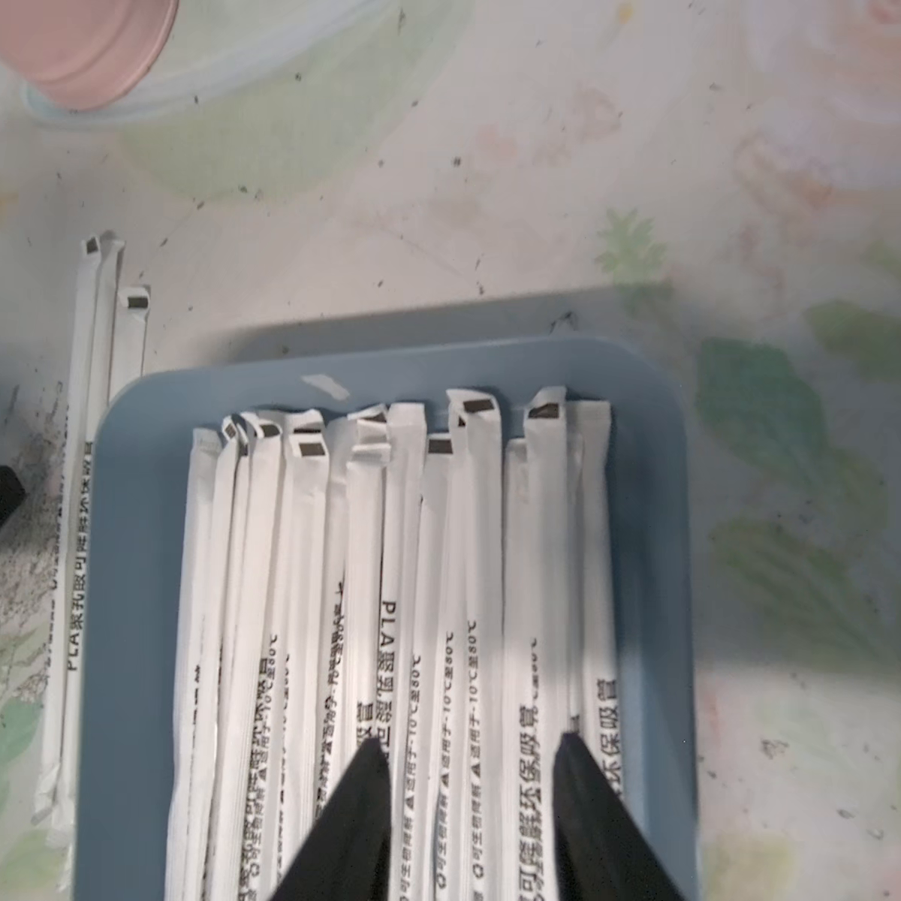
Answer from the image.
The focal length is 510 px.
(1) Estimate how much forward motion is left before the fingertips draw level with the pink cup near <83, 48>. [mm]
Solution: 204
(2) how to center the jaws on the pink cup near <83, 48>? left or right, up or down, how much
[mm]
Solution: left: 162, then up: 140
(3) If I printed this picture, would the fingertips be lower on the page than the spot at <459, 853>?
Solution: no
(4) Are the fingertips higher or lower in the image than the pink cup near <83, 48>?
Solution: lower
